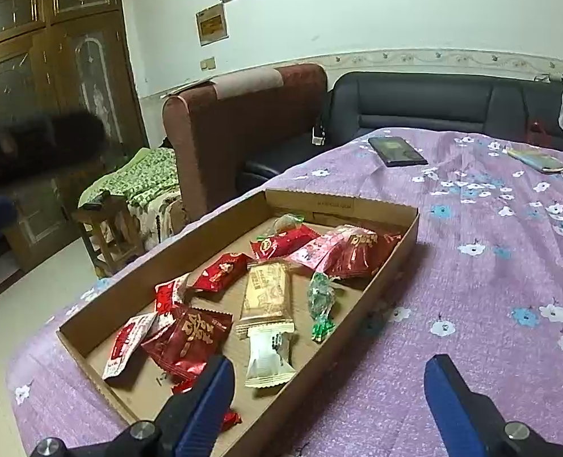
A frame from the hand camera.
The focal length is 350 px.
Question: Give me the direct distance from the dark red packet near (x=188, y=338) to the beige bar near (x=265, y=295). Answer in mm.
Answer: 77 millimetres

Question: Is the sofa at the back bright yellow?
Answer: No, it's black

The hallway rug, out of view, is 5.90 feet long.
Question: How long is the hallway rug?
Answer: The hallway rug is 5.90 feet long.

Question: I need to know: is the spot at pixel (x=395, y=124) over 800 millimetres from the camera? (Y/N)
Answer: Y

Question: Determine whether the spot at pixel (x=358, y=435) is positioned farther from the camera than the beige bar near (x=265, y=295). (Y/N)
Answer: N

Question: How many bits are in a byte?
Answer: Eight bits

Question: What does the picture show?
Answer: A shallow cardboard box of wrapped snacks sits on a flowery purple cloth in a room with a black sofa and wooden cabinet.

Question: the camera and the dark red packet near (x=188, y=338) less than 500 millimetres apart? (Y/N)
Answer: Y

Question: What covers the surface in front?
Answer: A purple floral cloth

